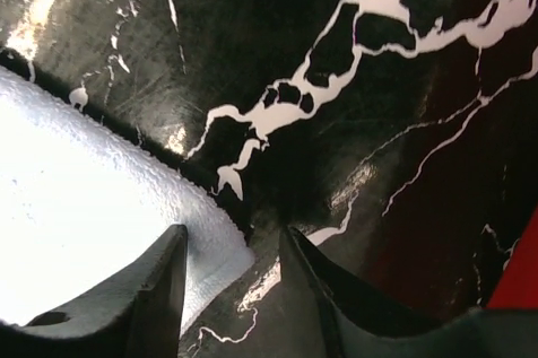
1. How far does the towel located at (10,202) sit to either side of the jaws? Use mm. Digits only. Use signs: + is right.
-78
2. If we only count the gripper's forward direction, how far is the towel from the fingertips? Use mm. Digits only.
12
